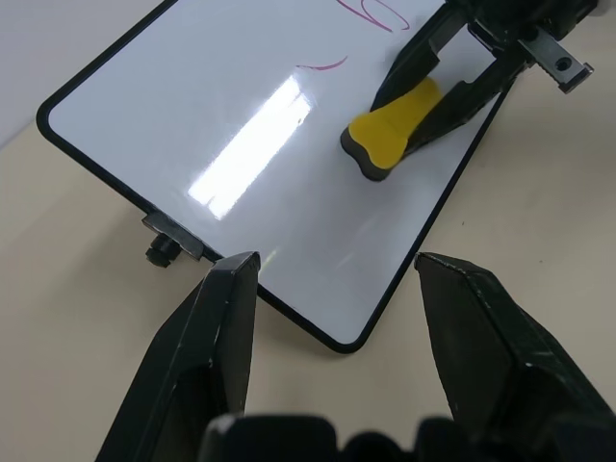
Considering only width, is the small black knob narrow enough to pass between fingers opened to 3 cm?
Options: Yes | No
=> Yes
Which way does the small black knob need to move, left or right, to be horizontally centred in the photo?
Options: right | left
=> right
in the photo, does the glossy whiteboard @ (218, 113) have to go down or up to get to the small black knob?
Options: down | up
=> down
